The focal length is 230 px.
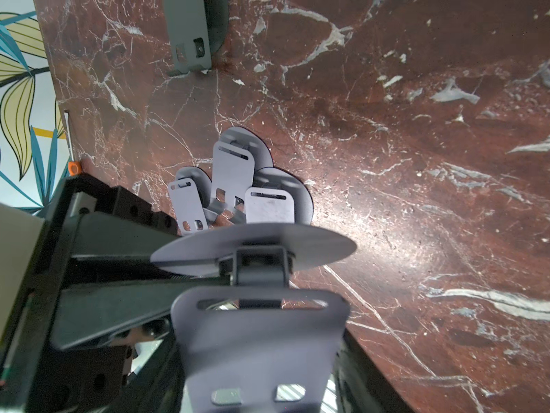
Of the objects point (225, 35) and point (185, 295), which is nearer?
point (185, 295)

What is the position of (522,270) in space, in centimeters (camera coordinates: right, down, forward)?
(17.7, 4.3, 18.3)

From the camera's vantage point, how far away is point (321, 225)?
0.813 ft

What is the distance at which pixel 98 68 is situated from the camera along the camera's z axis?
1.138 feet

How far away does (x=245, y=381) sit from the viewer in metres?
0.088

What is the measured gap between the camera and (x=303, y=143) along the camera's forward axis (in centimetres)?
22.9

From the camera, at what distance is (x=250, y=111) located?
0.245 metres

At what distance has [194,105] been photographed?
0.912 ft

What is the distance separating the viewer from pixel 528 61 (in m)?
0.149

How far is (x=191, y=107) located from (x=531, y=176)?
0.310 meters

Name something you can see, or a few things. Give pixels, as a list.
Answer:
- grey phone stand [259, 343]

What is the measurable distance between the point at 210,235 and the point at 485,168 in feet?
0.638

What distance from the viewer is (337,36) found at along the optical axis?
0.616ft

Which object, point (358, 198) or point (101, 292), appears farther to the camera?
point (358, 198)

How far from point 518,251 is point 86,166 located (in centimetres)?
66.0

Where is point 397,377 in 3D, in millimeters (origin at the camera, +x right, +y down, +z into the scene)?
(130, 171, 262)

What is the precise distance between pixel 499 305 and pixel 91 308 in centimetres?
27.2
